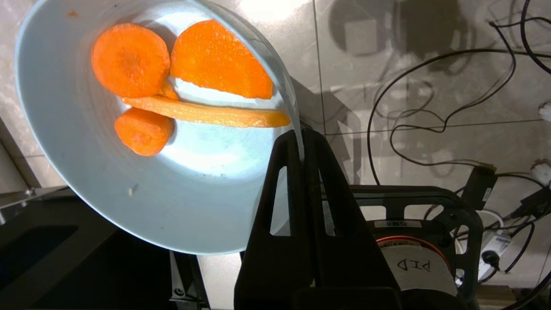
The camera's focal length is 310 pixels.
Tell me the distance from the viewpoint to pixel 439,160.
Around 81.7 cm.
In this picture, how far from the camera is pixel 504,161?
It's about 79.3 cm away.
I want to know how far pixel 470,143 is from the camera.
It's about 78.3 cm away.
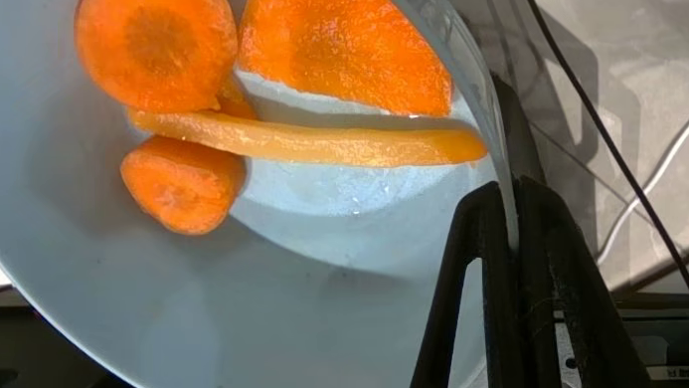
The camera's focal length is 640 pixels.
Tell me the distance from the viewpoint to pixel 576,168.
Around 80.1 cm.
In this picture, how far from the camera is pixel 590,71?
It's about 70.5 cm away.
I want to know how far pixel 586,181 is from the camera.
It's about 80.9 cm away.
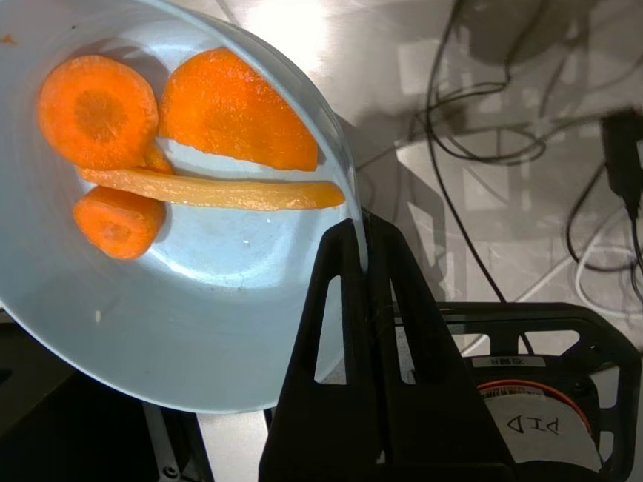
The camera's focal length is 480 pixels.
Tell me the distance from the viewpoint to pixel 474,7.
Around 66.1 cm.
In this picture, how far from the camera is pixel 438,280?
It's about 84.7 cm away.
I want to know how far pixel 404,132 is from the camera.
It's about 75.0 cm away.
